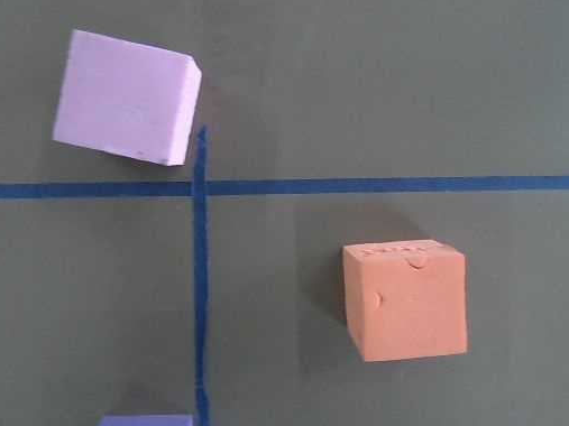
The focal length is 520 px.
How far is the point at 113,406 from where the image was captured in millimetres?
348

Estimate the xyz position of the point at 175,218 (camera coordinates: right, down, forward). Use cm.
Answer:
(-7.0, 0.3, 33.9)

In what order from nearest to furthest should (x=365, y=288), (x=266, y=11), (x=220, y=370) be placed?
1. (x=365, y=288)
2. (x=266, y=11)
3. (x=220, y=370)

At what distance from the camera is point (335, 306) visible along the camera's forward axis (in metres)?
0.35

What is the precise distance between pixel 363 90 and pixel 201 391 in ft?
0.74

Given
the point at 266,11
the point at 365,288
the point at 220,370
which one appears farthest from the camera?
the point at 220,370

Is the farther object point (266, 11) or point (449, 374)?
point (449, 374)

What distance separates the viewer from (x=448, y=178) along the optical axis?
0.35 metres

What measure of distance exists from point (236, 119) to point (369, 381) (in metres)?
0.20

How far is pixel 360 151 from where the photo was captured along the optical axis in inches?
13.45

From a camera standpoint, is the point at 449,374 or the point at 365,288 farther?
the point at 449,374

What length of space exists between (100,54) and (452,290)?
0.23 meters

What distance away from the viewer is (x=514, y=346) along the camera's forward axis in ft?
1.19

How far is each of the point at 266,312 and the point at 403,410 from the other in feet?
0.39

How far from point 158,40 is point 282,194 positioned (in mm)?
123

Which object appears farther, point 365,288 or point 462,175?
point 462,175

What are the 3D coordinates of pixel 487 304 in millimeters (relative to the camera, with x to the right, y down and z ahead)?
(140, 63, 357)

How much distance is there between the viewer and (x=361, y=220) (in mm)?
346

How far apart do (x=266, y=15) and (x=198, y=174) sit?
0.359ft

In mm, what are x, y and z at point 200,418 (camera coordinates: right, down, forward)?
(-57, 139, 353)

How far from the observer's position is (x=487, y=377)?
1.189ft

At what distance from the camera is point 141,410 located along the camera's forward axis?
0.35 m

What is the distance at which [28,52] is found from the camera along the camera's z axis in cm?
32.3
